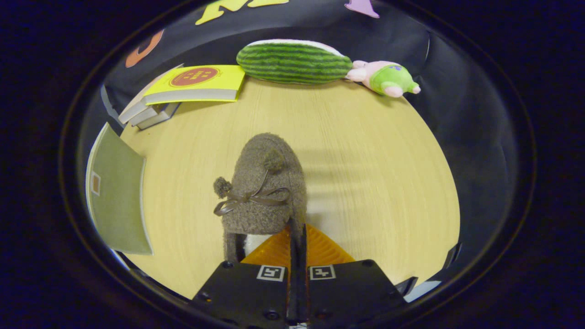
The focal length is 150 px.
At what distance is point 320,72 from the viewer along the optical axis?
0.260m

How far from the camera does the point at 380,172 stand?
8.64 inches

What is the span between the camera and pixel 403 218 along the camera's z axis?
0.182 m

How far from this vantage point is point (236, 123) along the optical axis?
0.858 feet

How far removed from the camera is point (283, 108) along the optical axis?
282mm

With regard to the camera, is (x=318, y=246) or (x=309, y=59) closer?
(x=318, y=246)

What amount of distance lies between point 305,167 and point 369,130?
0.536ft

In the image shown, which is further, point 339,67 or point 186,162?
point 339,67

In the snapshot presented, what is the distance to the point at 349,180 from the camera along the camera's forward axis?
211mm

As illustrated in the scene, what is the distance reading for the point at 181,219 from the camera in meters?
0.163

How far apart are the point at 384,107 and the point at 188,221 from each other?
497 mm

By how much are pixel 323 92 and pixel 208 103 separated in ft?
0.975

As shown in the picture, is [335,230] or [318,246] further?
[335,230]

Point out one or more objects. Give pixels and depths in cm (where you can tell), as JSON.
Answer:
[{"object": "wooden table", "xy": [365, 151], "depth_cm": 23.7}, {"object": "books", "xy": [183, 91]}, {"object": "fuzzy shoe", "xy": [265, 183]}]

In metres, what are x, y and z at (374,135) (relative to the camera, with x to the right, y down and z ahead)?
(0.153, -0.069, 0.255)

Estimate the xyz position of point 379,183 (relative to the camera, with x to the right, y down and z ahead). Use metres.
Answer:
(0.134, 0.031, 0.210)

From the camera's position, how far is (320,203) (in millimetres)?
194

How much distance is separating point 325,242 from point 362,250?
110mm
